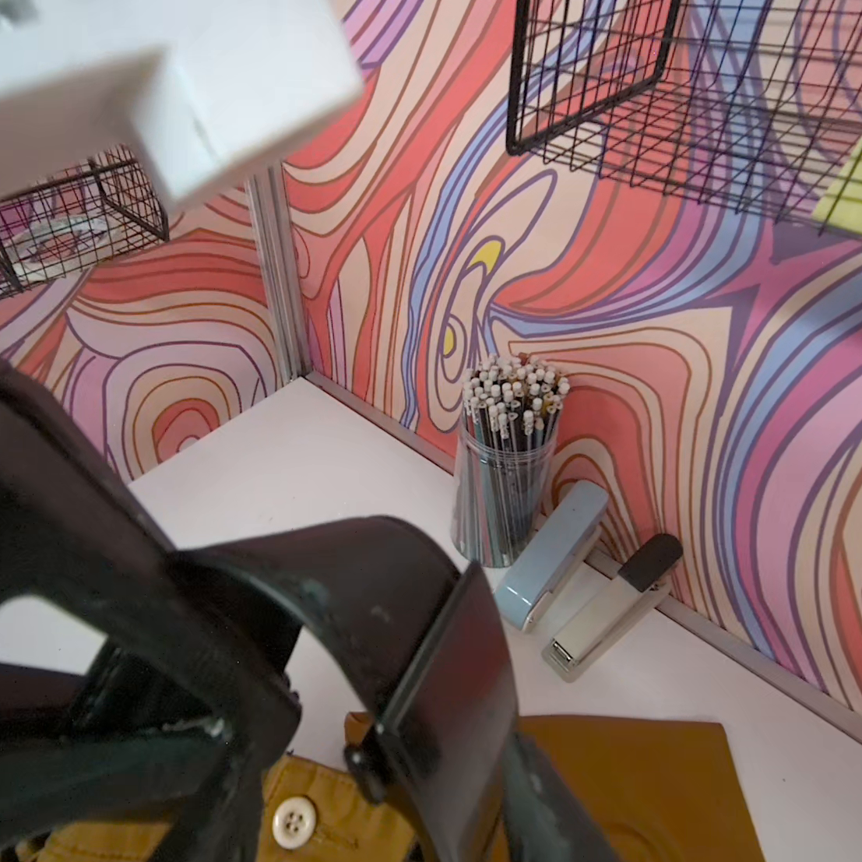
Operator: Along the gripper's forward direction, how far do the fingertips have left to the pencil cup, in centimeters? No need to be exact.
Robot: 34cm
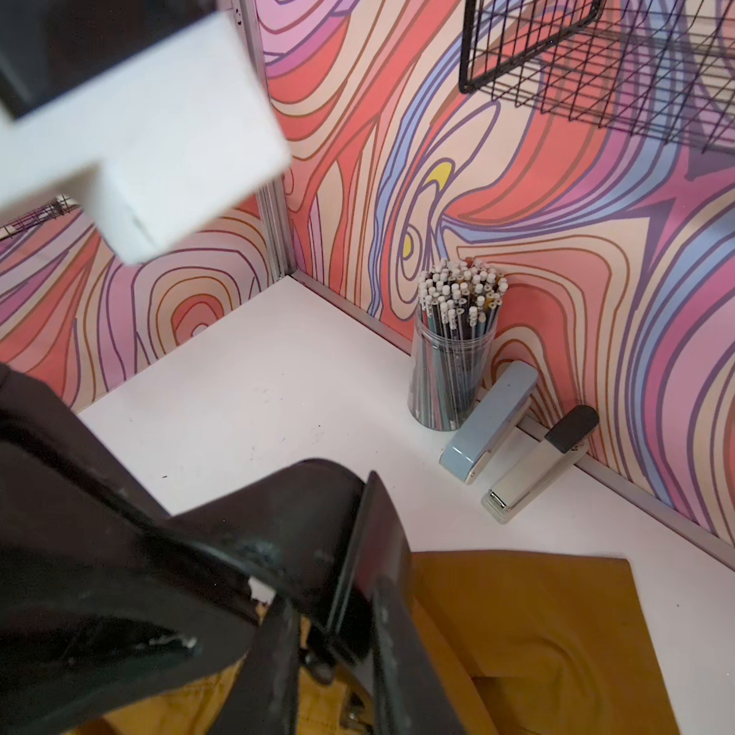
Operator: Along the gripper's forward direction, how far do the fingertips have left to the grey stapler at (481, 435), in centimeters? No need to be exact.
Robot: 32cm
